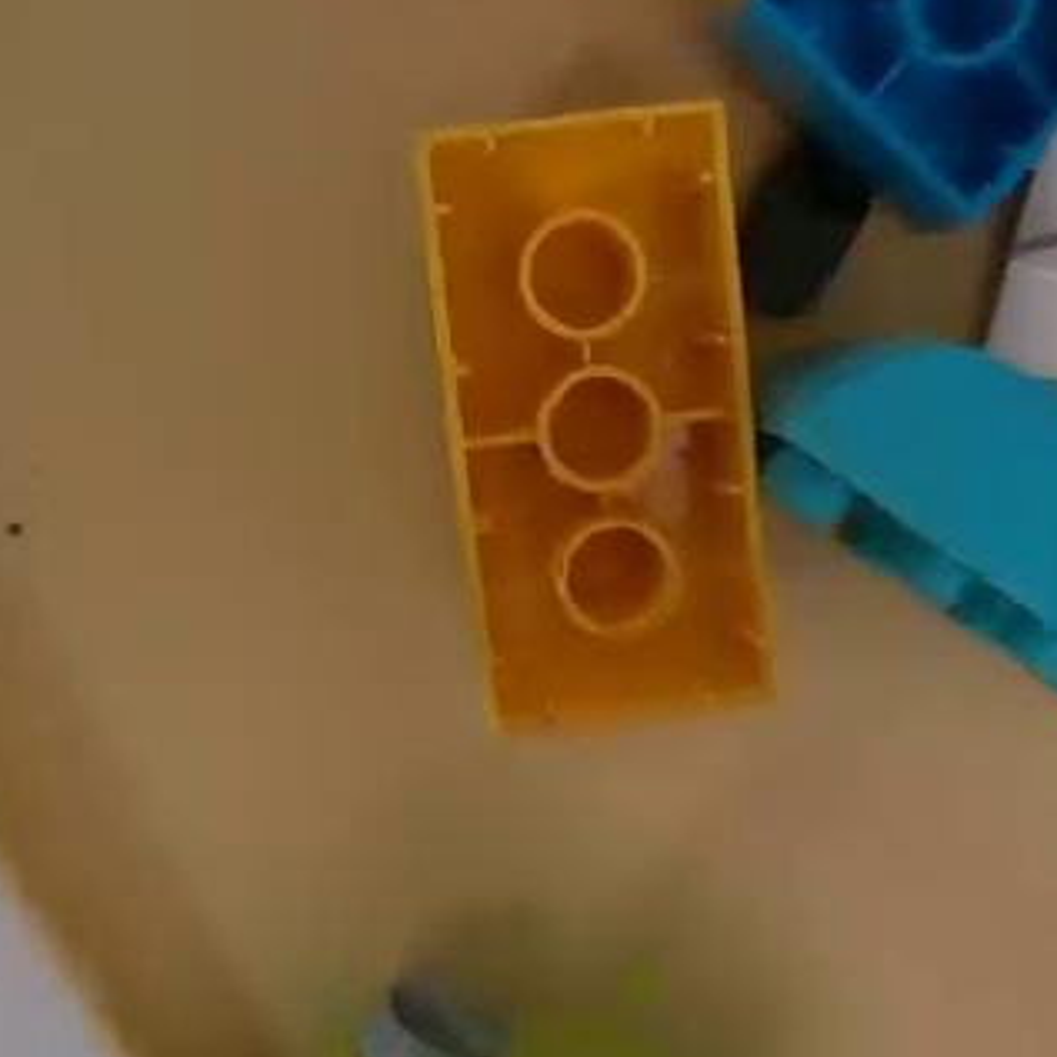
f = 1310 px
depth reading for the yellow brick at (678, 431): 6 inches
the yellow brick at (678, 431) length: 3 inches
